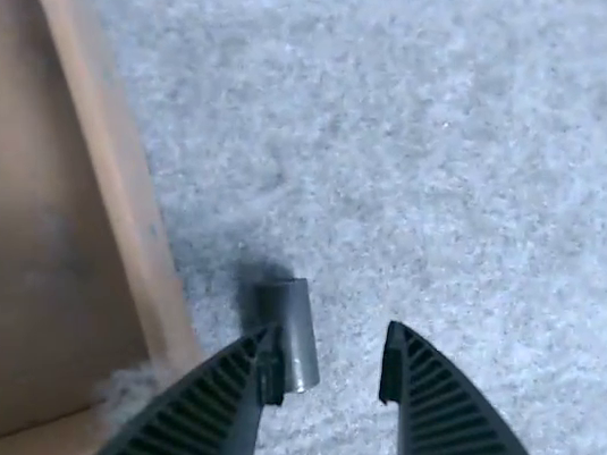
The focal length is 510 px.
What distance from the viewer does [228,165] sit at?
18.0 cm

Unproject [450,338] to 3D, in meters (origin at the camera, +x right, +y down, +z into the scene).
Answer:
(0.053, 0.040, 0.180)

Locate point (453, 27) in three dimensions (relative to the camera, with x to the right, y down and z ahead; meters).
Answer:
(0.056, -0.075, 0.193)

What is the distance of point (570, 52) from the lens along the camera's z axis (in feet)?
0.642

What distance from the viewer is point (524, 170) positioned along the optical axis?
0.620ft

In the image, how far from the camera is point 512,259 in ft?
0.606

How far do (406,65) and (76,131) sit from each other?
118 millimetres

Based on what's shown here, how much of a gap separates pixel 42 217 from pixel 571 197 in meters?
0.187

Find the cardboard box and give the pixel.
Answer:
(117, 196)

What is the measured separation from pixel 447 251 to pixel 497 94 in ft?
0.205

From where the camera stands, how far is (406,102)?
0.188 m

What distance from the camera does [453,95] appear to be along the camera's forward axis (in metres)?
0.190

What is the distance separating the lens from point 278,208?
0.591 feet

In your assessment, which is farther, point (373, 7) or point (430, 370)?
point (373, 7)

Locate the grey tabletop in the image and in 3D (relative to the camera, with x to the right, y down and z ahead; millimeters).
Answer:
(491, 140), at (70, -33, 189)

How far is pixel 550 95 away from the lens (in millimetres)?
193

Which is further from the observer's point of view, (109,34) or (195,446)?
(109,34)

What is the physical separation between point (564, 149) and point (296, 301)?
11.8cm

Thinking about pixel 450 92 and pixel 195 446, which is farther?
pixel 450 92
